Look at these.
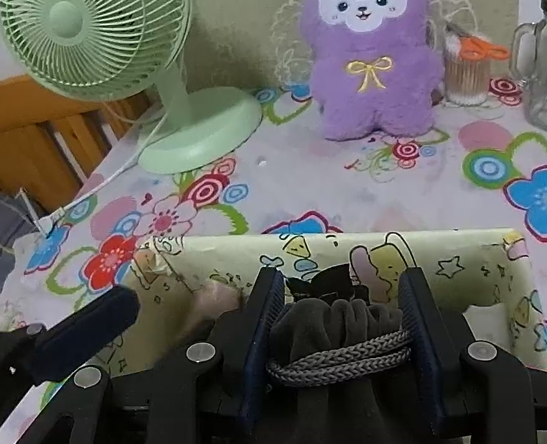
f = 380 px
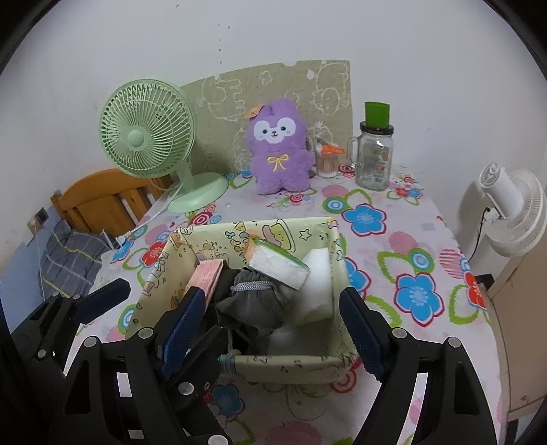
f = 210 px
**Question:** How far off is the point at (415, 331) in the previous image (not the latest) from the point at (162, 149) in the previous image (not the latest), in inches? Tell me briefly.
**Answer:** That's roughly 15.8 inches.

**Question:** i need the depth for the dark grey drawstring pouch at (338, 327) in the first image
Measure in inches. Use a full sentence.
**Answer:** The camera is 3.6 inches from the dark grey drawstring pouch at (338, 327) in the first image.

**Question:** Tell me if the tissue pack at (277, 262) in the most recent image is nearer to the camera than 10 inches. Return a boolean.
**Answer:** true

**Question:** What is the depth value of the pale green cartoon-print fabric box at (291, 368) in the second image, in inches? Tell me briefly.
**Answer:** Estimated at 4.6 inches.

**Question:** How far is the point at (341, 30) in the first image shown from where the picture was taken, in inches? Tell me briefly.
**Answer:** Roughly 13.3 inches from the viewpoint.

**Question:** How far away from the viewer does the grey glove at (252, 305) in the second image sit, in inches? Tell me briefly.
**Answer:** It's 6.7 inches away.

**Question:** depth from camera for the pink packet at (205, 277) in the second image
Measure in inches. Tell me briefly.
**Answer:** Estimated at 9.3 inches.

